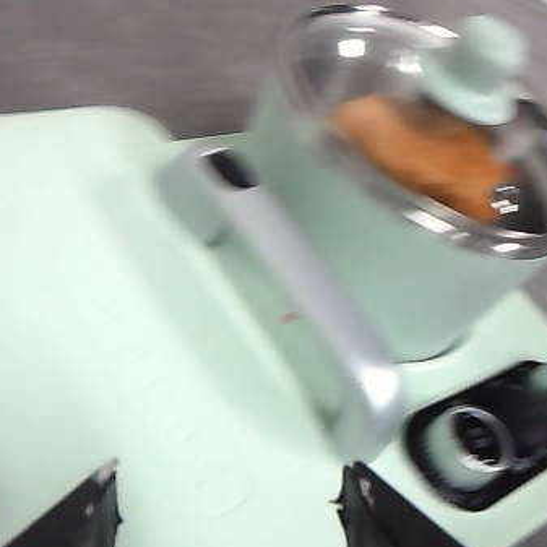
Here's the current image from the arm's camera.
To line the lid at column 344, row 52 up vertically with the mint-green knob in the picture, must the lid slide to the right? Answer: yes
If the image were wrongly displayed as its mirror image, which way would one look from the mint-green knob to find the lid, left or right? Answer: right
